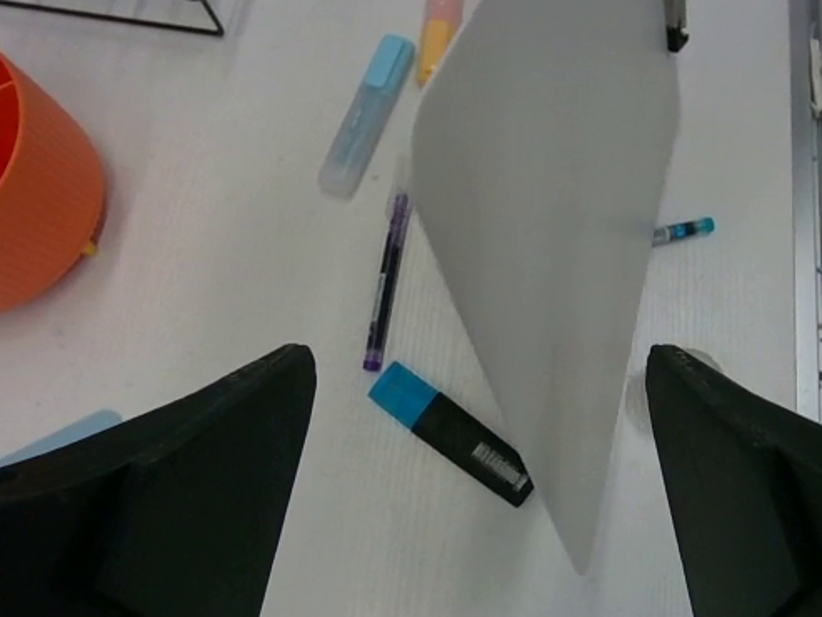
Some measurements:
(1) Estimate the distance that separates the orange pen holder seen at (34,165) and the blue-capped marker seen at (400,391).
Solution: approx. 0.221 m
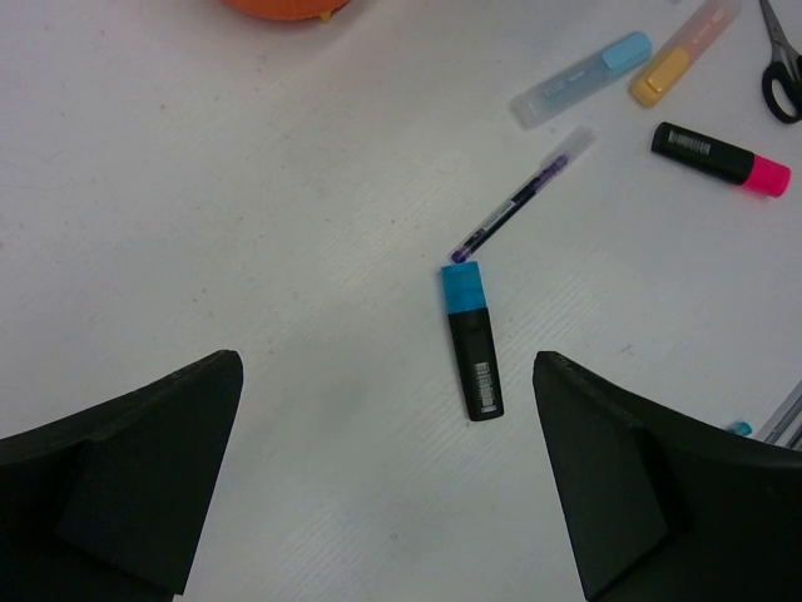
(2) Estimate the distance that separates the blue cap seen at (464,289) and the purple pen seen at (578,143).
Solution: approx. 0.144 m
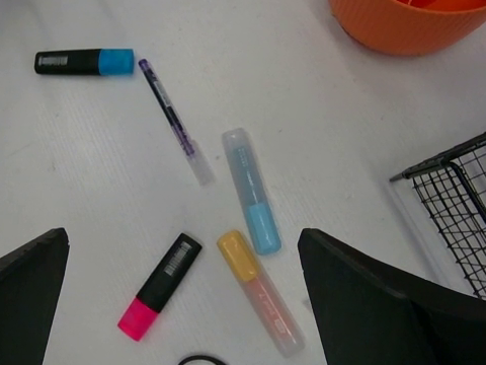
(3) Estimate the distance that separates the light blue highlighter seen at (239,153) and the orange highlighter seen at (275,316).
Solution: approx. 0.150 m
